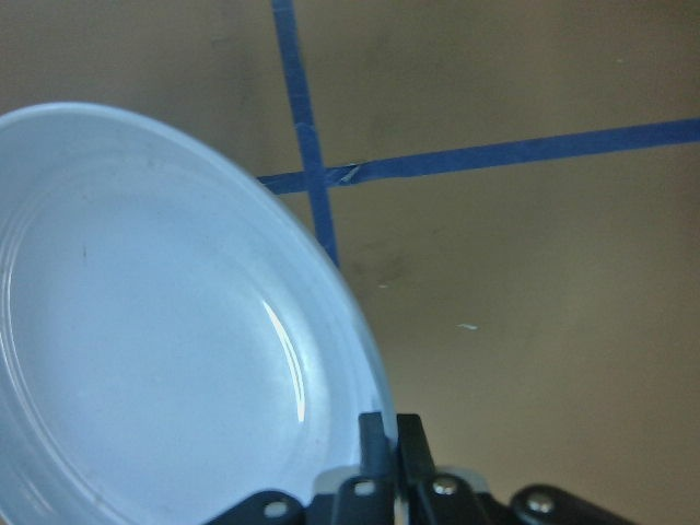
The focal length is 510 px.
depth separation the spot at pixel (522, 160) to the spot at pixel (546, 459) (millimetres): 42
the spot at pixel (475, 348)–the spot at pixel (70, 165) distance (millimetres): 218
point-to-point distance the spot at pixel (131, 412)–the spot at pixel (546, 459) (millimetres): 209
the spot at pixel (131, 412) depth from viewpoint (millimetres): 209
